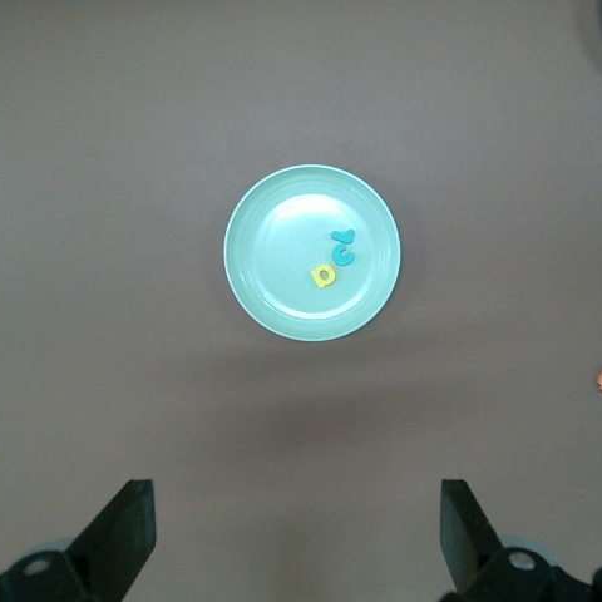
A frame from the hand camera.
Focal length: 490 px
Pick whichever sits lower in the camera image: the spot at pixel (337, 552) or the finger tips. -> the spot at pixel (337, 552)
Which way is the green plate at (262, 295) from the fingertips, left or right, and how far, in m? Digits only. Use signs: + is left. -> 0.068
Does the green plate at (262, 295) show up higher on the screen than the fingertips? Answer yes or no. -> yes
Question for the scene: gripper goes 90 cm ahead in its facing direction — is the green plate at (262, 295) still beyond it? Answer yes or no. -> no
